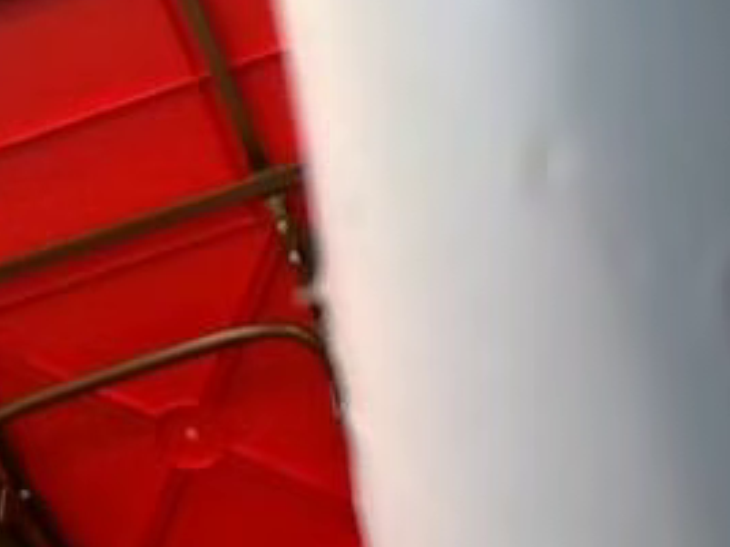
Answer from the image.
Q1. Is the spot at <690, 532> more distant from the camera than 95 mm?
[A] No
[B] Yes
A1. A

Q2. how far away is the spot at <118, 170> from the camera in this shot
[A] 936 mm
[B] 4080 mm
[C] 1954 mm
A2. A

Q3. Guess how far the spot at <156, 156> is from the lens.
[A] 423 mm
[B] 929 mm
A3. B

Q4. Is the spot at <537, 270> more distant from the camera than 60 mm?
[A] No
[B] Yes
A4. A

